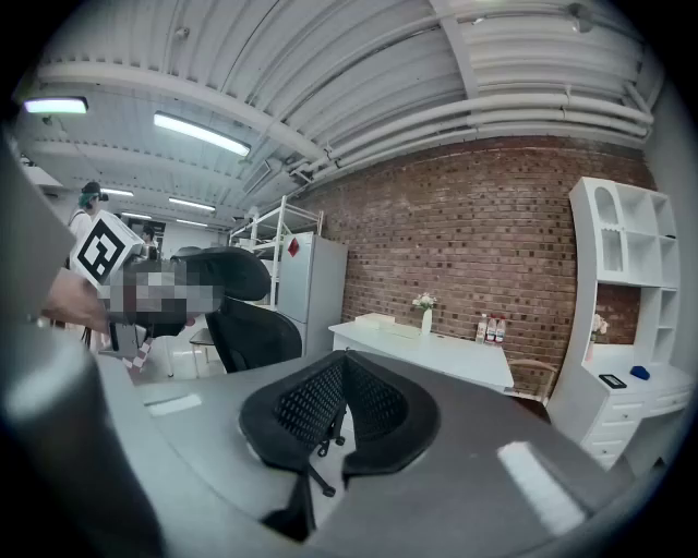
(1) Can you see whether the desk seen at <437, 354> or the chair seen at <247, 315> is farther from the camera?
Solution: desk
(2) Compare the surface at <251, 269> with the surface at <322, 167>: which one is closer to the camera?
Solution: surface at <251, 269>
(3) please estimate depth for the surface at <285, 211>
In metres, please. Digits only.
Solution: 1.89
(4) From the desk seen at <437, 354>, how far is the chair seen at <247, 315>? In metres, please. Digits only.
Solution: 1.05
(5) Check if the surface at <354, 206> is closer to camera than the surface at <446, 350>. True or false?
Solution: false
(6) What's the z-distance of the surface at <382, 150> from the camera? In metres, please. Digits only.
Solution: 1.53
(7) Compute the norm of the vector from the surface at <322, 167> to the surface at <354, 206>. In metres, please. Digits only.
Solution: 0.84
